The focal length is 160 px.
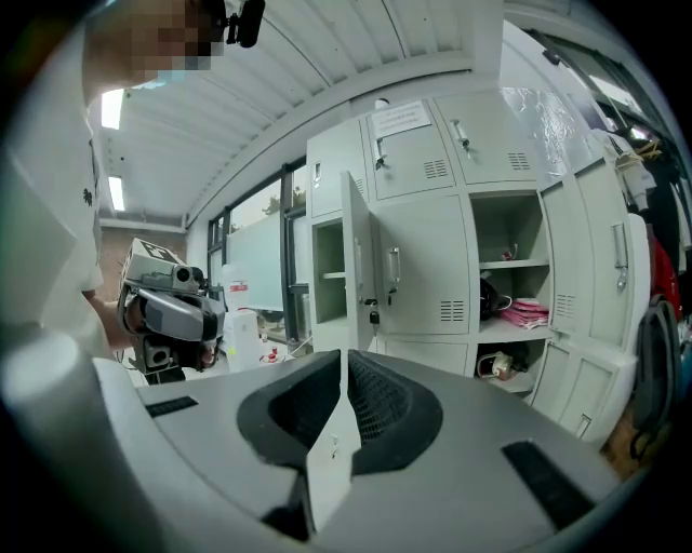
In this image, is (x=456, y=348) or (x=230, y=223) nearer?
(x=456, y=348)

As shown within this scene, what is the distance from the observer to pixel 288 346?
65.28 inches

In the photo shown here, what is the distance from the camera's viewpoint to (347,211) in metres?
0.317

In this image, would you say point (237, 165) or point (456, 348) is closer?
point (456, 348)

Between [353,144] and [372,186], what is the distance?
0.239m

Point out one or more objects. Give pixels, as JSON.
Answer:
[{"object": "white paper notice", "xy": [400, 117]}]

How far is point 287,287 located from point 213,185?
236.7cm

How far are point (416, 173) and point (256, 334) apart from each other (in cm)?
185.3

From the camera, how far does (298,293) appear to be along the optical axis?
171.8cm

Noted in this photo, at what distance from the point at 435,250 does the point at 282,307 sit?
1831mm

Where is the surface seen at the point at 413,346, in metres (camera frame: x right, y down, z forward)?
(0.222, 0.234, 0.486)

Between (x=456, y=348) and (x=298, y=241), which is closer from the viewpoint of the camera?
(x=456, y=348)

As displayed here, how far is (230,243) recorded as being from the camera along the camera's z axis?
254.2 centimetres

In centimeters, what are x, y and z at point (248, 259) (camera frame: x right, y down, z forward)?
(-146.6, -22.5, 225.0)

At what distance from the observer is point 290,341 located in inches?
66.05

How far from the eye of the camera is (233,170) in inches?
71.88

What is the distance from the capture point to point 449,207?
42.9 centimetres

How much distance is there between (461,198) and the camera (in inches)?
16.14
